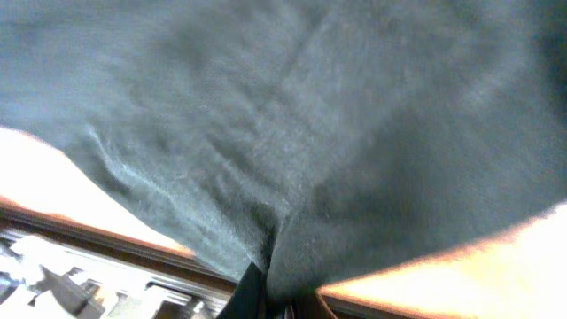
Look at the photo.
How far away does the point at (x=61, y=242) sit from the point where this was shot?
20.8 cm

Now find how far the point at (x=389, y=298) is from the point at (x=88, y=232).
20.9 cm

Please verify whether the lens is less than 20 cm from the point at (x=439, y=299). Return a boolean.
True

